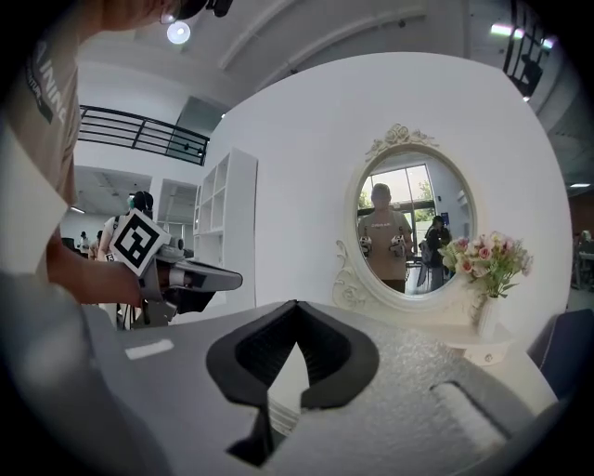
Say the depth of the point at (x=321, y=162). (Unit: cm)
67.9cm.

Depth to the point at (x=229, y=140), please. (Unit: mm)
1669mm.

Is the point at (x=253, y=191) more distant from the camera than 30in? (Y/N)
Y.

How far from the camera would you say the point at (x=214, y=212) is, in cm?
105.9cm.

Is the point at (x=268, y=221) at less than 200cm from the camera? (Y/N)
Y.

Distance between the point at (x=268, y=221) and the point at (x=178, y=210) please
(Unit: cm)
460.1cm.

